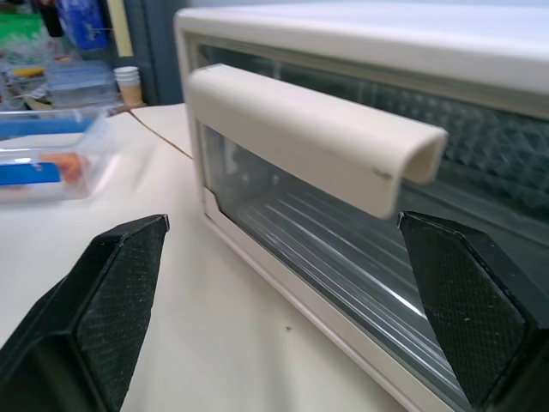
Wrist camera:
Looking through the camera, the food container at x=51, y=163 is about 351 mm away.
Measured point to point, the point at x=130, y=239 and the food container at x=51, y=163 are 341 mm apart.
The z-distance from the camera to the point at x=155, y=168 is 448 mm.
